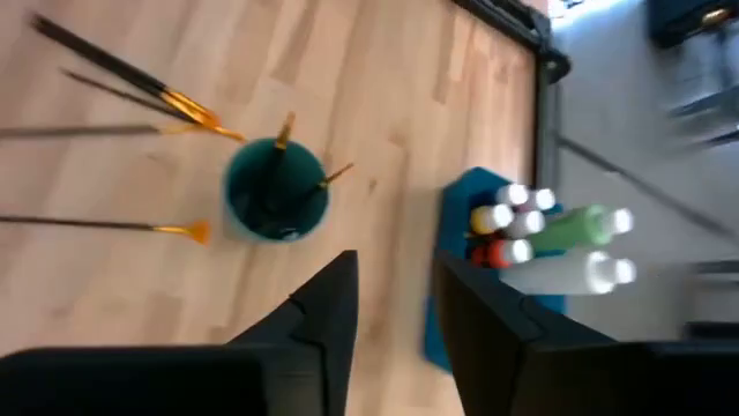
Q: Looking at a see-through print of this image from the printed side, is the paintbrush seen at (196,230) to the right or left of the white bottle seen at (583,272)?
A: left
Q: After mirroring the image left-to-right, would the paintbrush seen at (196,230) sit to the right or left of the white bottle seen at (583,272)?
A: right
